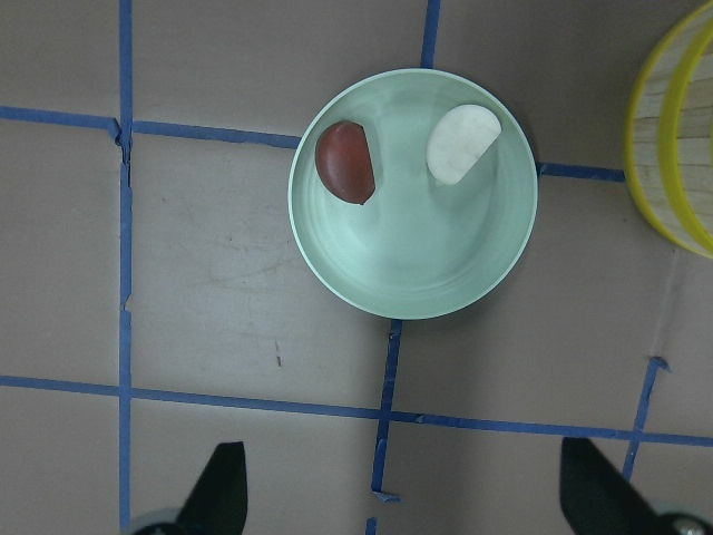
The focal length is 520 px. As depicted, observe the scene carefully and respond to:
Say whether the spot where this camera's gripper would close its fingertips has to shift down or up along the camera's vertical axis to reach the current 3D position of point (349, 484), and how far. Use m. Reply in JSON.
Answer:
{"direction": "down", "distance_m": 0.151}

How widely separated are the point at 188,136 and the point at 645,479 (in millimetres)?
530

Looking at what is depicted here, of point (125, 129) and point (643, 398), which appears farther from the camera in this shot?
point (643, 398)

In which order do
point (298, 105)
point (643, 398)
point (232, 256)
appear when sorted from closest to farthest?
point (298, 105)
point (232, 256)
point (643, 398)

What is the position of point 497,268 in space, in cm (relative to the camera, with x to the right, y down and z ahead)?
(11.6, -0.1, 43.4)

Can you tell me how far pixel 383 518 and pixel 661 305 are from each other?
329 mm

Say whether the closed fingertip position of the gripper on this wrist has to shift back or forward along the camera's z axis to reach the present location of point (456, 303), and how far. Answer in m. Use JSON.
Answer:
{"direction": "forward", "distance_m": 0.276}

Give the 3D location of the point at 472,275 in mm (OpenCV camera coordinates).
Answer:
(97, 5, 441)

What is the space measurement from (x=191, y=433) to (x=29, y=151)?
283mm

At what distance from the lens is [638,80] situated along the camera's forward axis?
417 mm

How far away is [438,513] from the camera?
509 mm

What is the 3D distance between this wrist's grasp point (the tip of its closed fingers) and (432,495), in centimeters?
38.5

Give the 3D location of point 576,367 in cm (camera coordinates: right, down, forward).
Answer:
(19.9, 9.0, 47.5)

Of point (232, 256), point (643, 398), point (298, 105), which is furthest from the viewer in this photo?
point (643, 398)

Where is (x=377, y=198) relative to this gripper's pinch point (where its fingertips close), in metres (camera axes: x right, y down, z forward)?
(0.002, -0.117, 0.274)

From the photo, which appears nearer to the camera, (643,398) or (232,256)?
(232,256)

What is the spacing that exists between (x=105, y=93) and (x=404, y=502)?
45.5 centimetres

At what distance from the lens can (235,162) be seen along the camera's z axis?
43.0 centimetres

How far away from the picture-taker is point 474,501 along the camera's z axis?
19.92 inches

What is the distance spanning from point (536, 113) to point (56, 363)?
475 mm

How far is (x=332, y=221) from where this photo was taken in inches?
17.18

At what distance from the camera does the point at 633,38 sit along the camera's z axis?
411mm

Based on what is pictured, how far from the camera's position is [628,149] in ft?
1.402

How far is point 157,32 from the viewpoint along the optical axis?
0.407 meters

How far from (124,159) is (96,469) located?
296 millimetres

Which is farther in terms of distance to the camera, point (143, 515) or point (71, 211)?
point (143, 515)

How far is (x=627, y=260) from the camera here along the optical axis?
453 mm
